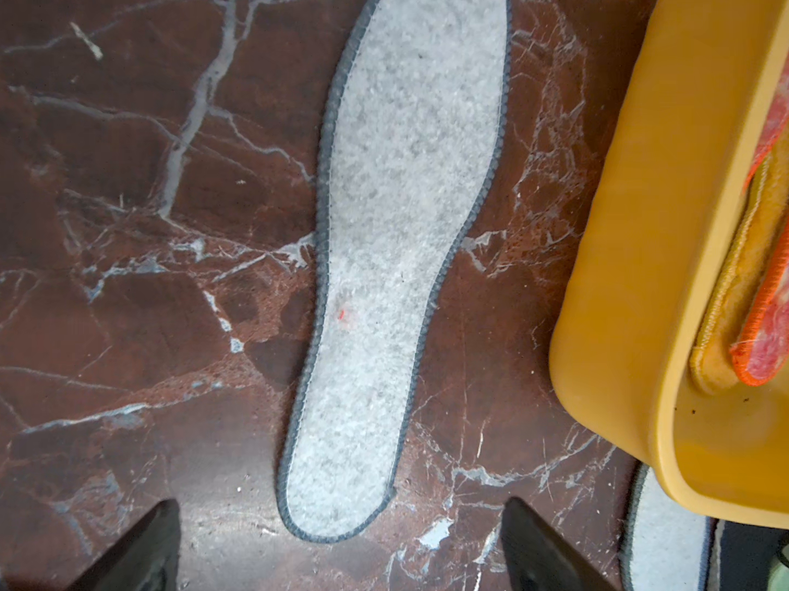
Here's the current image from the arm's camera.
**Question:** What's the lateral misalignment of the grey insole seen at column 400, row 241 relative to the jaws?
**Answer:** right: 25mm

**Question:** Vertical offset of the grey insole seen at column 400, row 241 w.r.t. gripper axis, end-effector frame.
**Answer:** up: 40mm

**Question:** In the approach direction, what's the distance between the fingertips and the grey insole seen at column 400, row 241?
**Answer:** approx. 97mm

